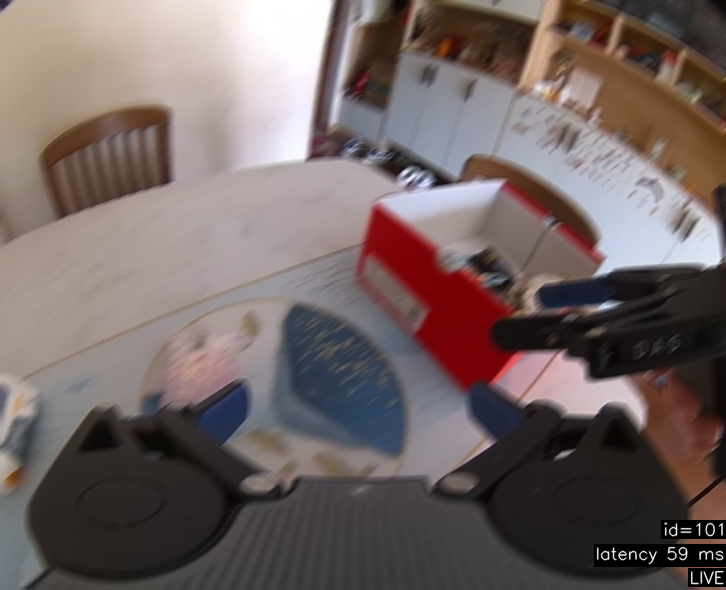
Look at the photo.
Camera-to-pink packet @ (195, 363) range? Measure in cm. 25.3 centimeters
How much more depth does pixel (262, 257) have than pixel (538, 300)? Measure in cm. 18.8 centimeters
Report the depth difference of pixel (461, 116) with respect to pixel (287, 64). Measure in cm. 92.1 centimeters
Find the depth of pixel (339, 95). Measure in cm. 271.2 centimeters
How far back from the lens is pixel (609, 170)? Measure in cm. 135.9 centimeters
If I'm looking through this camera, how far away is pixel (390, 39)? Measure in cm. 224.8 centimeters
